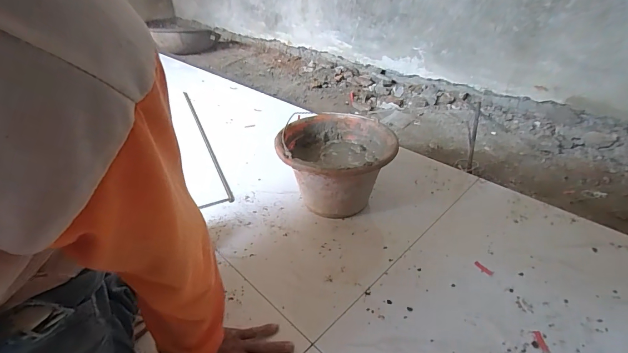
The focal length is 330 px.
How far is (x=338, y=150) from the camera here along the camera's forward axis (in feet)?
2.70

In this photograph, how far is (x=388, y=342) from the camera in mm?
524

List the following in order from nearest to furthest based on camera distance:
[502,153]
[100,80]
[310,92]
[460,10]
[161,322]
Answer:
[100,80]
[161,322]
[502,153]
[460,10]
[310,92]

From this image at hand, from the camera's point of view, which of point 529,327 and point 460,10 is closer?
point 529,327

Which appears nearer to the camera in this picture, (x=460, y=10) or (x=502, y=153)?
(x=502, y=153)

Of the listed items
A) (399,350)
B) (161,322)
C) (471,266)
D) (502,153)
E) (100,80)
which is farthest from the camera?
(502,153)

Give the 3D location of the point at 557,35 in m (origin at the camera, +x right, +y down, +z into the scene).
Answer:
(0.831, -0.481, 1.140)

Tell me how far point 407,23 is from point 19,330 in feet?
5.28

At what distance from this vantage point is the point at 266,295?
604 mm

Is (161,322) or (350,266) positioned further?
(350,266)

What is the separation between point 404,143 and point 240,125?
23.44 inches

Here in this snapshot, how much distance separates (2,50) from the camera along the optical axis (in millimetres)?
101

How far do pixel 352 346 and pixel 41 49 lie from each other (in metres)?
0.54

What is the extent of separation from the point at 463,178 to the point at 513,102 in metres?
0.68

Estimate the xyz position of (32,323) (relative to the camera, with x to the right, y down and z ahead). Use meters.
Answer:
(-0.230, 0.120, 0.273)

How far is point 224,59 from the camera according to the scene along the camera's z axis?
2242 millimetres

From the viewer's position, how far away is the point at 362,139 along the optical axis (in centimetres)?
82.3

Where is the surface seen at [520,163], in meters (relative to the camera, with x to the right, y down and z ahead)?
(0.635, -0.040, 1.026)

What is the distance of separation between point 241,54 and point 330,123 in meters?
1.69

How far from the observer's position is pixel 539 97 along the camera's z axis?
126.6cm

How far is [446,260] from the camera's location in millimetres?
658

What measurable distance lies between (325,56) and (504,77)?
1.00m

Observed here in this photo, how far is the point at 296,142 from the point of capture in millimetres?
811
